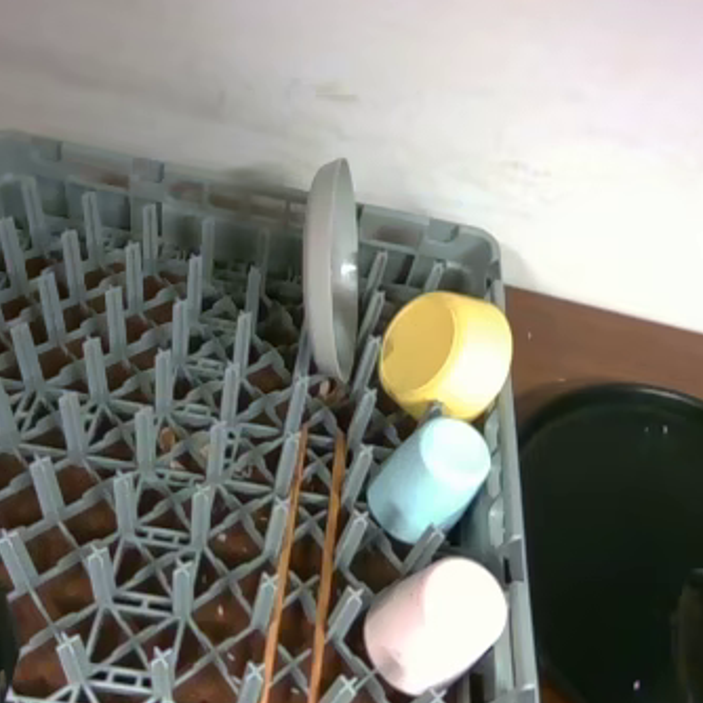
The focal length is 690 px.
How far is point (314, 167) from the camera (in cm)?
68.8
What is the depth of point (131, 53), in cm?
62.8
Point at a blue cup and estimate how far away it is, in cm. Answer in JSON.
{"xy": [436, 470], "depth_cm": 47.1}
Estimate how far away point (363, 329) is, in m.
0.625
